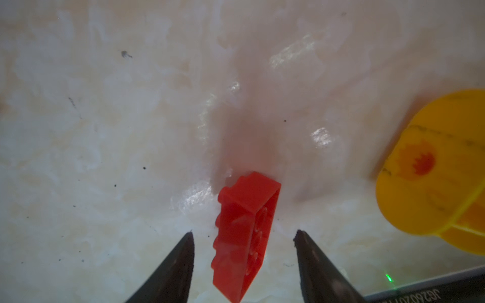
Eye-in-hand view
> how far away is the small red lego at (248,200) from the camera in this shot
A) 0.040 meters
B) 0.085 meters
B)
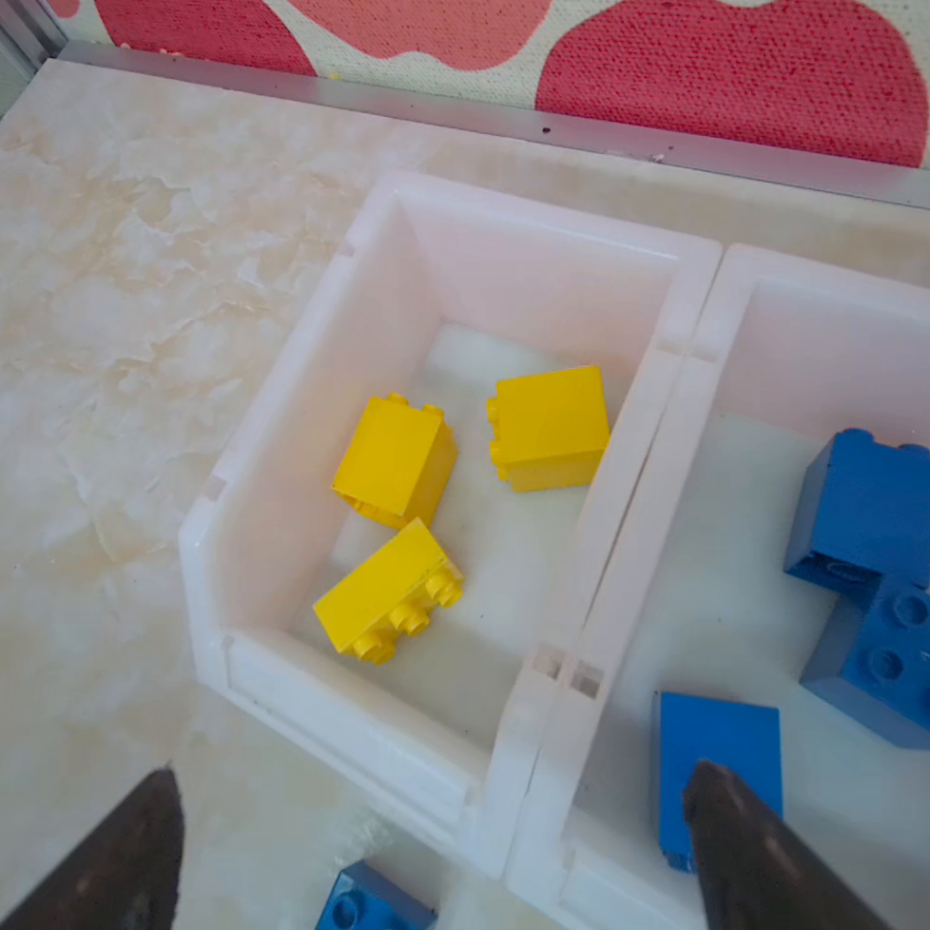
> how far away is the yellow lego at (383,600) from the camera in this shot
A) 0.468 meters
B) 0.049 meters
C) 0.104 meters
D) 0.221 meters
D)
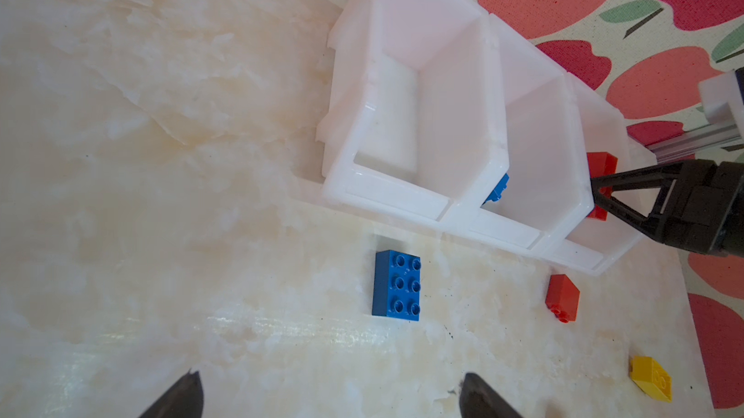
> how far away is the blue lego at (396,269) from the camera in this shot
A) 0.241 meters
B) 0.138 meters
A)
